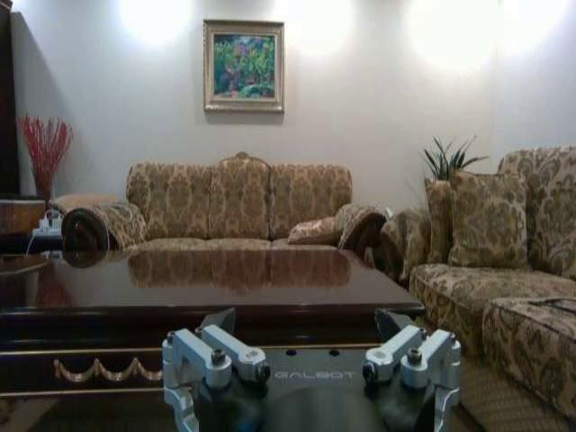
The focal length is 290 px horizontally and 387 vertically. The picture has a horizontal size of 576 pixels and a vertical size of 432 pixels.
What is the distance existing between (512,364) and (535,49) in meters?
2.607

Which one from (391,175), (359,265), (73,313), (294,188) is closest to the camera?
(73,313)

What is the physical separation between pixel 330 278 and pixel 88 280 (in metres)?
0.904

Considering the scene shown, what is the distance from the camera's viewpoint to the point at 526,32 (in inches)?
104.33

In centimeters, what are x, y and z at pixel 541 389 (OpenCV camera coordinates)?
(75.3, 38.1, 87.3)

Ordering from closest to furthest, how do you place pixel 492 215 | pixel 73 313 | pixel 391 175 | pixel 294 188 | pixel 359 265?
pixel 73 313, pixel 359 265, pixel 492 215, pixel 294 188, pixel 391 175

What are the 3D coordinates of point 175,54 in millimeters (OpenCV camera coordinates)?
(-1110, -1206, 2829)

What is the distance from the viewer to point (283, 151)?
2.924m

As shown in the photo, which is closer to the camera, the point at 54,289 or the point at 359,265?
the point at 54,289

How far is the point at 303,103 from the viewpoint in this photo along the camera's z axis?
2911mm

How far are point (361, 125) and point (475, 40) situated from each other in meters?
1.348

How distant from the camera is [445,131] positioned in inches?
117.83

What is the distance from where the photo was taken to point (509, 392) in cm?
101.4

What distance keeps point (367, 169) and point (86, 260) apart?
242.4cm

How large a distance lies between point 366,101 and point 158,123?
206.4cm

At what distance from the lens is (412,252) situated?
1708 millimetres

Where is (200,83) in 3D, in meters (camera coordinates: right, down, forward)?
(-0.881, -1.005, 2.855)

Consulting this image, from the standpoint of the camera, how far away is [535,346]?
888 millimetres

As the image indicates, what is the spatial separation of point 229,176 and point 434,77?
85.91 inches

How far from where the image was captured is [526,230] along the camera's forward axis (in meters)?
1.586

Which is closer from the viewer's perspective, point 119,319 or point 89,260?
point 119,319

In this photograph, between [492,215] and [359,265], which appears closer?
[359,265]

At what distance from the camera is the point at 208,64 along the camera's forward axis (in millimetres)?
2826
